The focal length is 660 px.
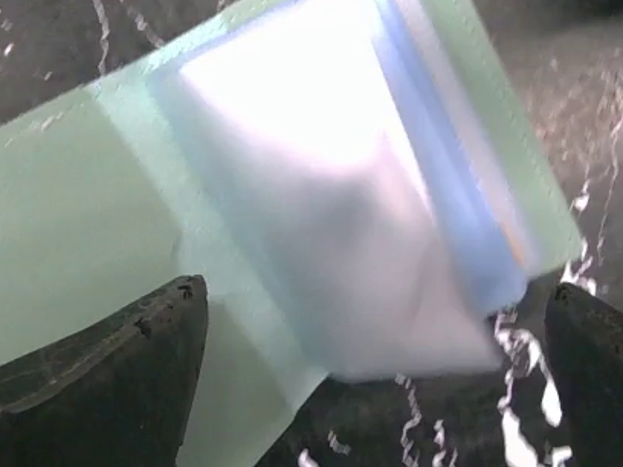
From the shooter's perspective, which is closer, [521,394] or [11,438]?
[11,438]

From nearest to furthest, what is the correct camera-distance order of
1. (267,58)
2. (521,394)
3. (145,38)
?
(267,58), (145,38), (521,394)

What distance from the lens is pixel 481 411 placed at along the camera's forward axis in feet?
0.671

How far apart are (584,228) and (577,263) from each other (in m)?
0.011

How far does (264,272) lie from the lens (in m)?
0.182

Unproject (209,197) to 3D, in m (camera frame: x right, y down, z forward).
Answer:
(-0.026, -0.010, 0.178)

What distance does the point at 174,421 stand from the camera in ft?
0.441

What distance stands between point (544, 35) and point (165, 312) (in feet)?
0.388

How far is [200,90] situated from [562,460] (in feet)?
0.524

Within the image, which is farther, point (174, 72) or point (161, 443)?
point (174, 72)

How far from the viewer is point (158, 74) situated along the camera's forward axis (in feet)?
0.561

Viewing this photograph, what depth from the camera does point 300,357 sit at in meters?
0.195

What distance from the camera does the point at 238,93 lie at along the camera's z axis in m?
0.158

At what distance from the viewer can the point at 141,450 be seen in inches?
4.58

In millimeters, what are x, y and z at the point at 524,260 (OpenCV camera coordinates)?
(62, 8, 185)

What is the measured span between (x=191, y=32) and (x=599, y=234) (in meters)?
0.126

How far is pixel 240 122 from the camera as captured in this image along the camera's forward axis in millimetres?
161

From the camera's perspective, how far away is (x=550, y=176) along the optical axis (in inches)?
7.07

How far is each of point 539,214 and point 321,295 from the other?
66 mm

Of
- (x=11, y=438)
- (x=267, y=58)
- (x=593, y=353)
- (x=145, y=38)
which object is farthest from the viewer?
(x=145, y=38)

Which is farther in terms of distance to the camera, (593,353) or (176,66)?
(176,66)

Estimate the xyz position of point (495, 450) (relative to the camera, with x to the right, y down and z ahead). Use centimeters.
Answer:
(6.0, 7.0, 20.9)

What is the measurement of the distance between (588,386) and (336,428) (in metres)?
0.107
